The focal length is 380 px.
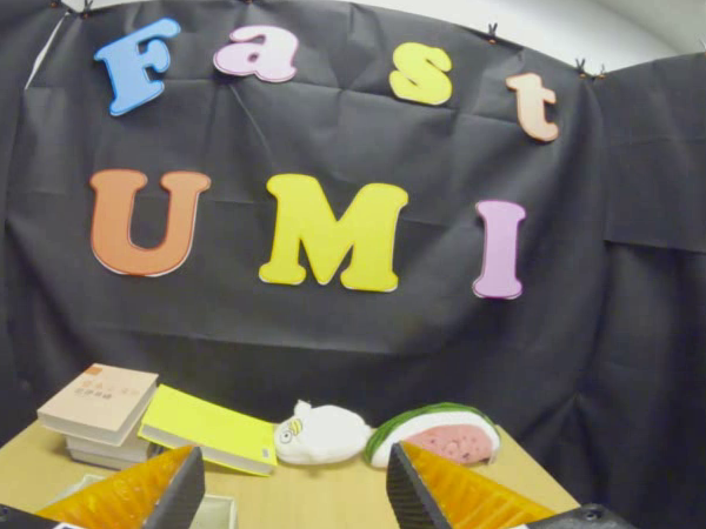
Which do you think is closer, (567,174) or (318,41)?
(318,41)

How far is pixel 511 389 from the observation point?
1.032 m

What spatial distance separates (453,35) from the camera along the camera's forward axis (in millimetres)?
1021

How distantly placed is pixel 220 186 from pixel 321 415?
661 millimetres

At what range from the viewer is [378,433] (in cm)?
69.6

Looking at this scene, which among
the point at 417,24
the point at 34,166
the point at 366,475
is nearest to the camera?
the point at 366,475

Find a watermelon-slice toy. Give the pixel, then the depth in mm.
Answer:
(439, 434), 669 mm

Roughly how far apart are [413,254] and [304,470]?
0.642 meters

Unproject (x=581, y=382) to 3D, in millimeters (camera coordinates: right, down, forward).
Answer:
(792, 425, 1049)

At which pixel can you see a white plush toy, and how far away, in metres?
(319,434), 0.640 metres

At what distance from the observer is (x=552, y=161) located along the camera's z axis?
3.489ft

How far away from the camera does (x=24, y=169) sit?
2.458 ft

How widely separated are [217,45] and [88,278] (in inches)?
33.42

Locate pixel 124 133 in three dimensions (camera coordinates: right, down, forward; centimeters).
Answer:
(-60.5, -43.3, 84.3)

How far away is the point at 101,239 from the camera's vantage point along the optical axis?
0.823 metres

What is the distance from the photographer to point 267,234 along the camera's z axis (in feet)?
2.973

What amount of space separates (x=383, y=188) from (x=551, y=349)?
0.754m

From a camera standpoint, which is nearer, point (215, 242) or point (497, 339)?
point (215, 242)

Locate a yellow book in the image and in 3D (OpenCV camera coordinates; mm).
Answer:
(212, 430), at (-247, 343, 587)

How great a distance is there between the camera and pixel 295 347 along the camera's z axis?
2.946ft
